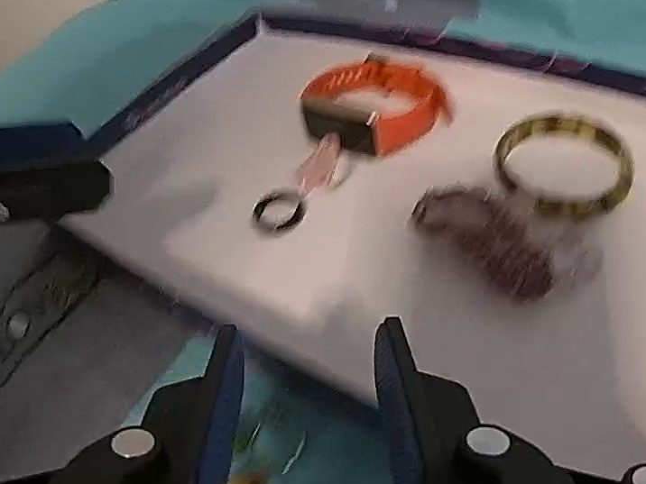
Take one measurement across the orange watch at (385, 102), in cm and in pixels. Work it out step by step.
True span ≈ 6.8 cm
Edge pixels: (307, 129), (440, 84)
Span in pixels = √((440 - 307)² + (129 - 84)²) = 140 px
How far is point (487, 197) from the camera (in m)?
0.204
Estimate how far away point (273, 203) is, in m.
0.245
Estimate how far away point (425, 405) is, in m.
0.088
